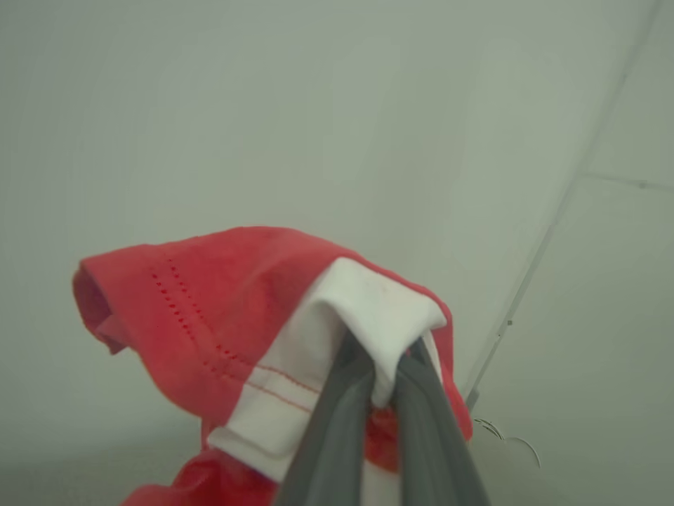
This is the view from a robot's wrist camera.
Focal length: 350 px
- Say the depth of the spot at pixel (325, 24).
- About 43.2 cm.
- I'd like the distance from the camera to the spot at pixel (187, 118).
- About 40.6 cm.
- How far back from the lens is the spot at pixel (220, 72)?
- About 40.5 cm.
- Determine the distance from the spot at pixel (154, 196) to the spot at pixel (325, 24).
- About 28.3 cm.
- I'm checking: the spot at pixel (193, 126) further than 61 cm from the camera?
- No.
